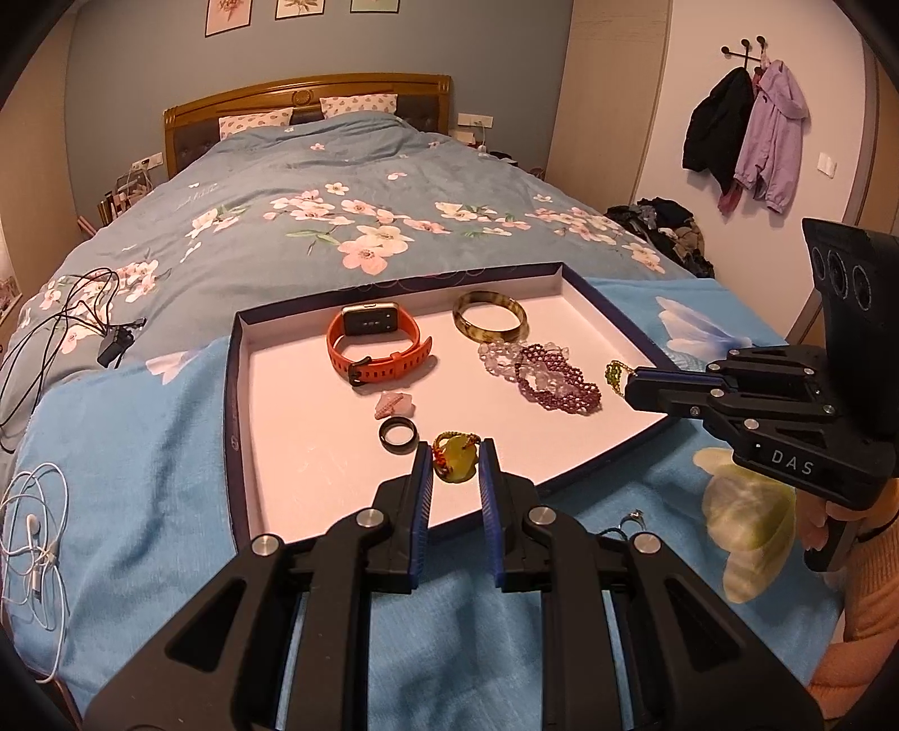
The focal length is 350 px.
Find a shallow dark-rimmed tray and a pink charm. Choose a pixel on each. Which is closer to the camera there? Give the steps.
Shallow dark-rimmed tray: pixel (237, 395), depth: about 17.9 cm
Pink charm: pixel (393, 404), depth: about 20.7 cm
Comparison: 17.9 < 20.7
Closer: shallow dark-rimmed tray
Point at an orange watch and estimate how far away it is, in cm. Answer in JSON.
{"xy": [373, 344], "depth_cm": 25.1}
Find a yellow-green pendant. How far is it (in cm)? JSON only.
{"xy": [458, 458], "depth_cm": 12.2}
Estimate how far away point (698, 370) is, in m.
0.273
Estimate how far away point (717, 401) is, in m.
0.120
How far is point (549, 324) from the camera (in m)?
0.295
